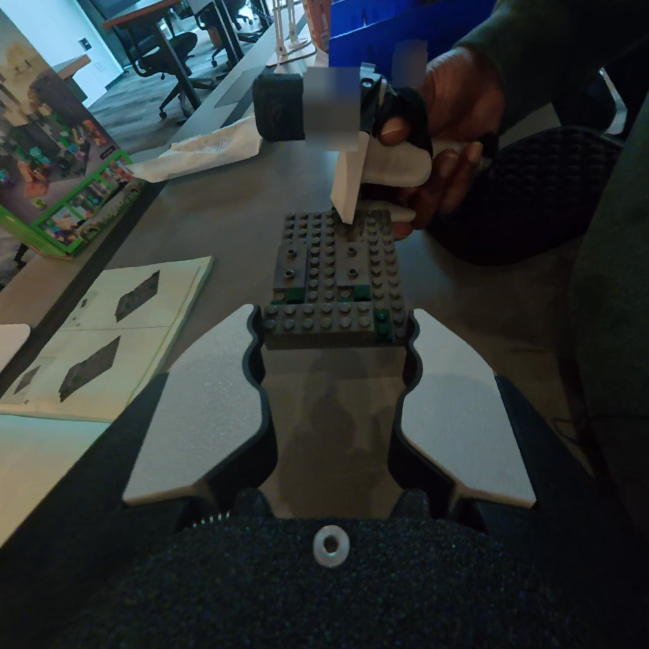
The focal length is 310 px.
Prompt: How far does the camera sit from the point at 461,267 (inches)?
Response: Close to 10.4 inches.

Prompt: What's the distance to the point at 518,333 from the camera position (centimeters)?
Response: It's about 21.6 centimeters away.

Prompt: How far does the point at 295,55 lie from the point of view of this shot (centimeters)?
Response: Looks like 89.5 centimeters.

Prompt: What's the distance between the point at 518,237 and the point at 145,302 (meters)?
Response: Just about 0.379 meters.

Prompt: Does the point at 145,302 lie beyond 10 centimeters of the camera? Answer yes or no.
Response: yes

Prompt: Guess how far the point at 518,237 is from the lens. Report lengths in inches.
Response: It's 9.6 inches away.

